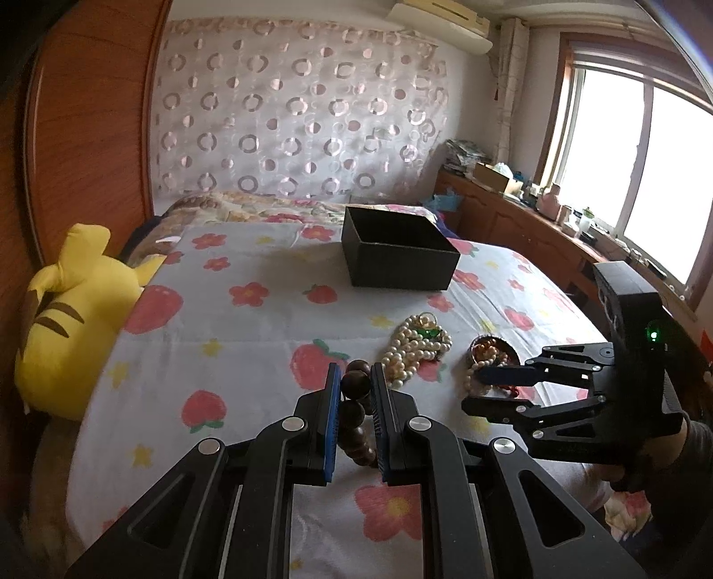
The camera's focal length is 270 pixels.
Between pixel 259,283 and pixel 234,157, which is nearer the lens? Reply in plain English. pixel 259,283
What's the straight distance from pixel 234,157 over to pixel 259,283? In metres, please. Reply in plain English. My estimate is 1.885 m.
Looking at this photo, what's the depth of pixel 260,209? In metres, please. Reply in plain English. About 1.176 m from the camera.
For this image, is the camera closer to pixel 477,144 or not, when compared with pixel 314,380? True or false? false
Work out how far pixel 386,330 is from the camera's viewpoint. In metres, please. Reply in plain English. It's about 0.265 m away.
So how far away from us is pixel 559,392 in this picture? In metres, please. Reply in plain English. The camera is 0.225 m from pixel 559,392.
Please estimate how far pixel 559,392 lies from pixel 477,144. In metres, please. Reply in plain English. Just about 2.511 m.
